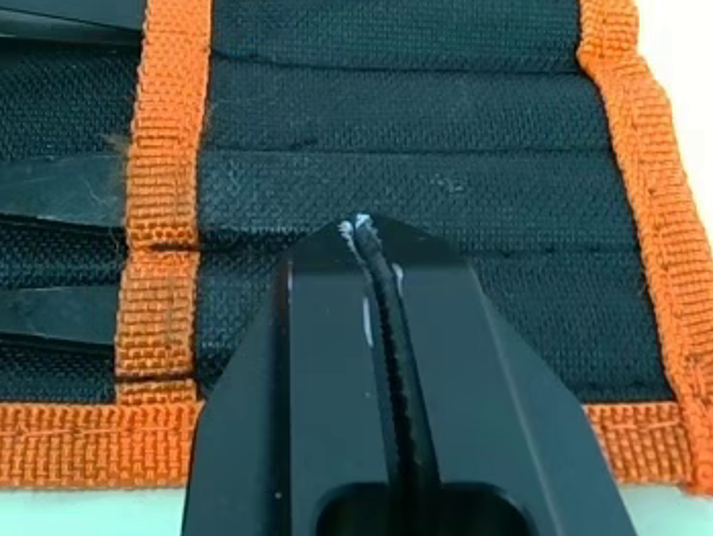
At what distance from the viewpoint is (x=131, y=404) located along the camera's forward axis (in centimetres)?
9.6

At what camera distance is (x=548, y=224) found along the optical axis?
0.351 ft

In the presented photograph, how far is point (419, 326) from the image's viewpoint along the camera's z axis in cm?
7.1

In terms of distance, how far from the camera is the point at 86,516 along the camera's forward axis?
0.094m

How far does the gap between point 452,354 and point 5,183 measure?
6.9cm

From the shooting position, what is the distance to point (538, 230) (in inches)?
4.19

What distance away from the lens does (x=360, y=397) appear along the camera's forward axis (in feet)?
0.211

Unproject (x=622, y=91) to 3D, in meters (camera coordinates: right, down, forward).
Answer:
(0.039, -0.026, 0.118)

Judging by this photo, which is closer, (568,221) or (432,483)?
(432,483)

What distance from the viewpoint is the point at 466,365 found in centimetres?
6.8

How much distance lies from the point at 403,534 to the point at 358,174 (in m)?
0.055

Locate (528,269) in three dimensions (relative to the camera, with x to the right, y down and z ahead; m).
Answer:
(0.022, 0.000, 0.106)

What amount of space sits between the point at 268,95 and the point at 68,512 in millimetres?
62

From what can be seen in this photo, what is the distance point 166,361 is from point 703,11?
10.0cm

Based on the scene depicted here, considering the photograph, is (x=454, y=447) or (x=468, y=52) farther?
(x=468, y=52)

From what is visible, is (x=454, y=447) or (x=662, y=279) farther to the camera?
(x=662, y=279)

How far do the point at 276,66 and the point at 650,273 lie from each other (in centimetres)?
5.9

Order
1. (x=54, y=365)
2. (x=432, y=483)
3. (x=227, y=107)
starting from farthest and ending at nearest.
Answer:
(x=227, y=107) > (x=54, y=365) > (x=432, y=483)

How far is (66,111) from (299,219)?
0.039m

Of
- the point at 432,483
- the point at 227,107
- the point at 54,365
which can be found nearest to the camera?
the point at 432,483

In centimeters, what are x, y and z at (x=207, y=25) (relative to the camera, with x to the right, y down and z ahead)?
(-2.3, -3.7, 11.6)

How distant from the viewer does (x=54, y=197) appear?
104 mm

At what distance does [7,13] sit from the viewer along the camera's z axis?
11.2cm
